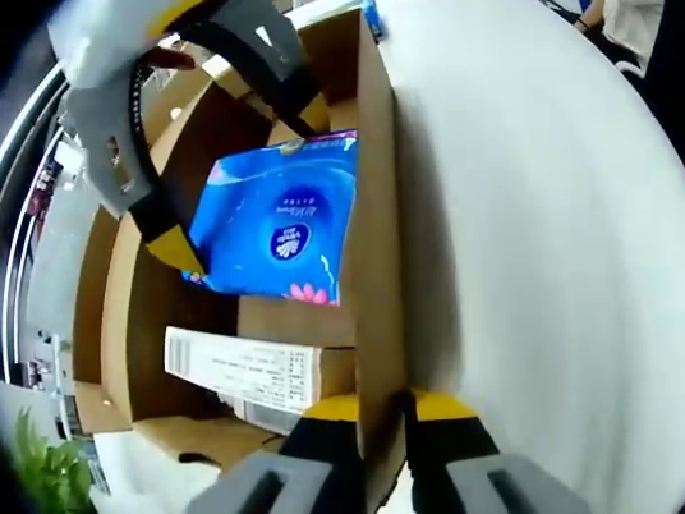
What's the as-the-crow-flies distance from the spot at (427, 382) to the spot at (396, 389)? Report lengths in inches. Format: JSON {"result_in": 1.5}
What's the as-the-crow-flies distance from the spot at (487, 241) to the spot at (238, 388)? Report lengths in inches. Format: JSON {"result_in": 6.4}
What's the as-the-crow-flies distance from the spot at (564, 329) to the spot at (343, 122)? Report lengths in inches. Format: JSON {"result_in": 9.3}
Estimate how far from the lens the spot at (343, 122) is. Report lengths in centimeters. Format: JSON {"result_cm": 22.4}
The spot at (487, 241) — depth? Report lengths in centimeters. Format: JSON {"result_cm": 15.1}
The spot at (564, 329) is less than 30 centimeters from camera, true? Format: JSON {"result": true}
